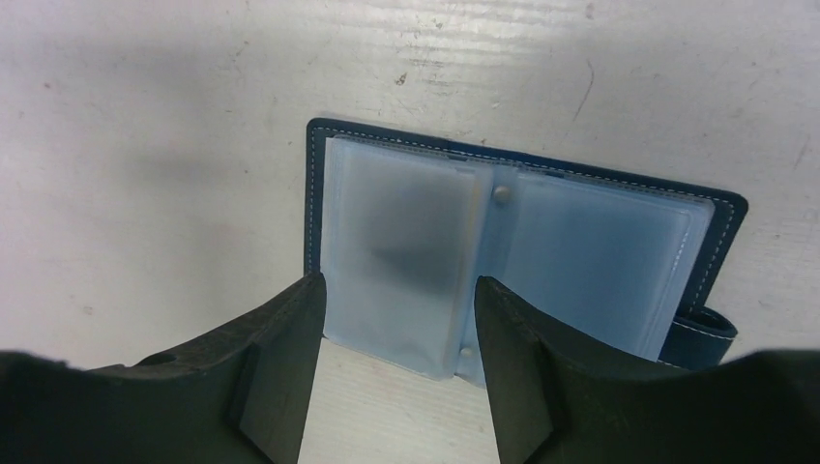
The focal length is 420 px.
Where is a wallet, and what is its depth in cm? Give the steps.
Location: (436, 212)
Endpoints: (305, 234), (705, 306)
Size in the image = sqrt((705 - 305)^2 + (306 - 234)^2) = 406 px
Actual size: about 16.1 cm
Depth = focal length * actual size / size in the image = 420 * 16.1 / 406 = 16.7 cm
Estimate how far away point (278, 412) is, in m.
0.09
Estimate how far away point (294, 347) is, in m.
0.11
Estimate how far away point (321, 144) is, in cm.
17.1
